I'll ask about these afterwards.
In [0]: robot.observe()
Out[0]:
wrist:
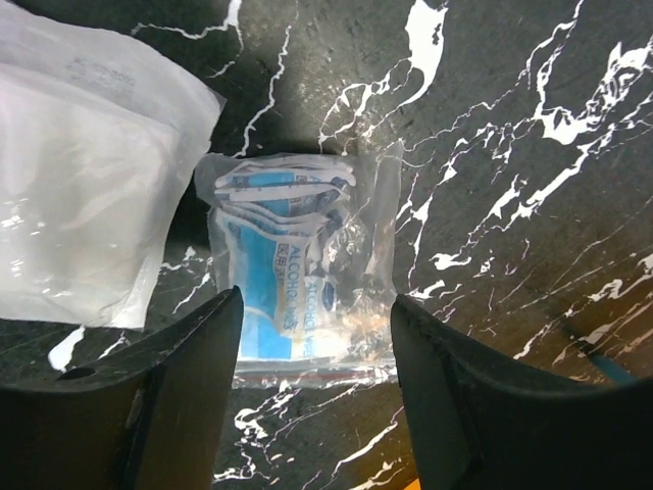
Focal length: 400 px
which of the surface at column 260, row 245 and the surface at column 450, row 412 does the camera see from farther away The surface at column 260, row 245.
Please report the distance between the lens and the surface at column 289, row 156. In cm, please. 14.6 cm.
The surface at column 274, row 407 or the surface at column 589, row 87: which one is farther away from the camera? The surface at column 274, row 407.
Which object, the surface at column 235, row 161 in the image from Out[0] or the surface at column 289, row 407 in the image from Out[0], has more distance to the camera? The surface at column 289, row 407 in the image from Out[0].
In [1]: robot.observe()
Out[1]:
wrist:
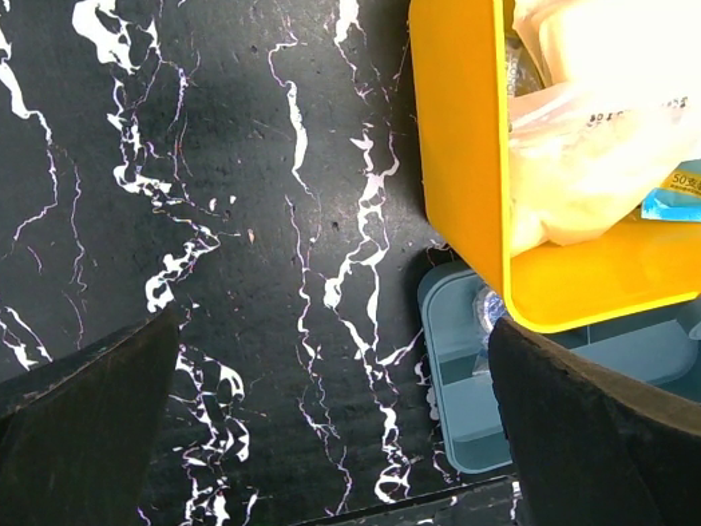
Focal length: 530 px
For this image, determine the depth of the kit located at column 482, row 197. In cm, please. 21.9 cm.
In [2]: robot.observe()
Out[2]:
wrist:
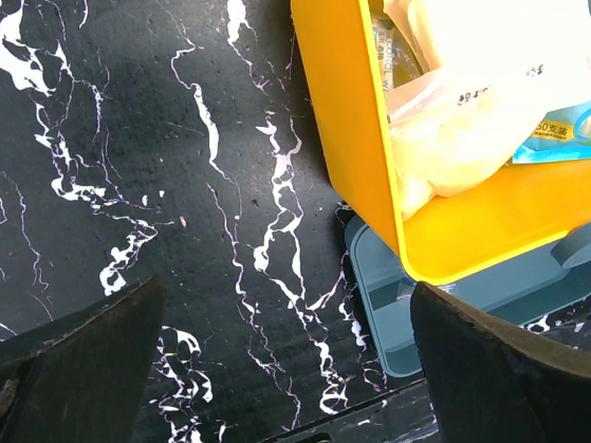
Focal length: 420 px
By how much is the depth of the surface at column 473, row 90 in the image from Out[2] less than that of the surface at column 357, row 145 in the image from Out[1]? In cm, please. 12.7 cm.
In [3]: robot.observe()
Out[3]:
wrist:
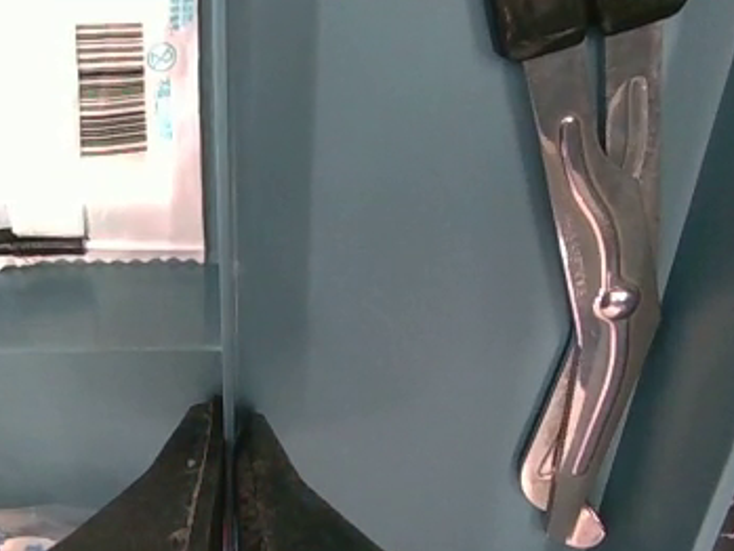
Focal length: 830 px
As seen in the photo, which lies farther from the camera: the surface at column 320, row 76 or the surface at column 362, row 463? The surface at column 362, row 463.
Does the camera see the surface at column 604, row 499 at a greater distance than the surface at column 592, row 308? Yes.
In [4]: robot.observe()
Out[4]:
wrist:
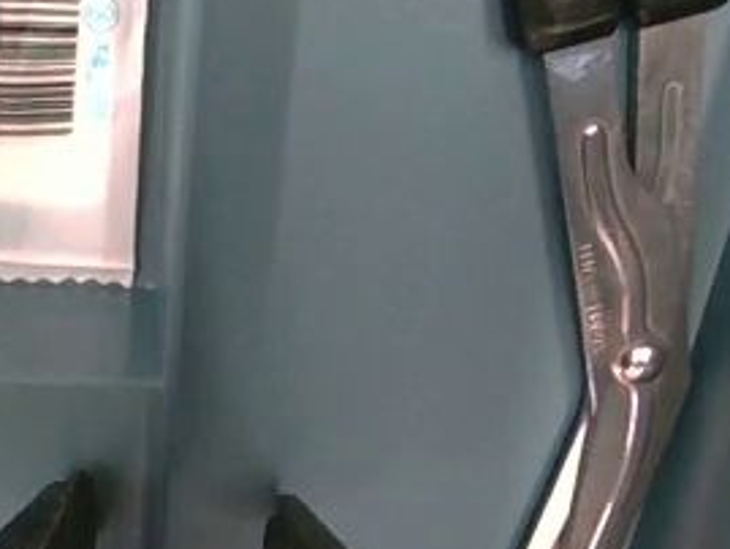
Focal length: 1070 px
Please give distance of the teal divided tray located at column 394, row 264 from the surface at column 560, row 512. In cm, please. 4.6 cm.
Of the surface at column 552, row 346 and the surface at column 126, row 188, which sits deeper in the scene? The surface at column 552, row 346.
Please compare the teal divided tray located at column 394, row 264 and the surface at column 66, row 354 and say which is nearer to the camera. The surface at column 66, row 354.
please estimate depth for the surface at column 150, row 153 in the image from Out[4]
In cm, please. 12.3 cm.
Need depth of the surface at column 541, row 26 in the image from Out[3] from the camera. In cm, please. 12.0 cm.
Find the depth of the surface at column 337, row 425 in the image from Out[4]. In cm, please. 14.5 cm.
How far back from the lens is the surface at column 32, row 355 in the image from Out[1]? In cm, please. 31.4 cm.
